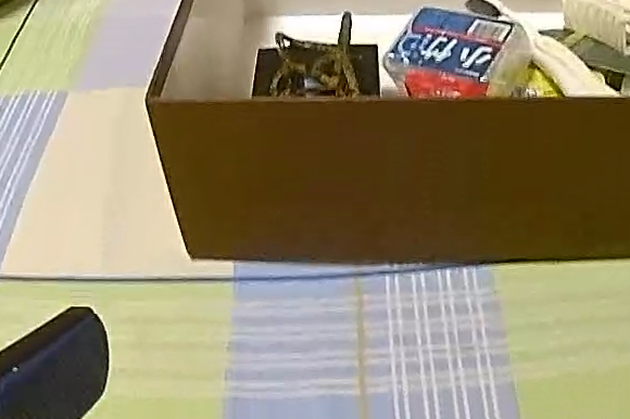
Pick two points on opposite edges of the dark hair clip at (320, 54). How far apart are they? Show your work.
True size: about 7.7 cm
Opposite edges: (257, 54), (375, 54)
Apparent size = 375 - 257 = 118 px
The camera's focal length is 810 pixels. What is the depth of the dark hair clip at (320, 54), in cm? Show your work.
Distance from the camera = focal length * true size / apparent size = 810 * 7.7 / 118 = 52.9 cm
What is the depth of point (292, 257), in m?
0.46
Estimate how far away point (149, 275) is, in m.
0.46
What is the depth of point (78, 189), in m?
0.51
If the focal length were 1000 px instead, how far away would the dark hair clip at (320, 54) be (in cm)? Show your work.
Distance from the camera = focal length * true size / apparent size = 1000 * 7.7 / 118 = 65.3 cm
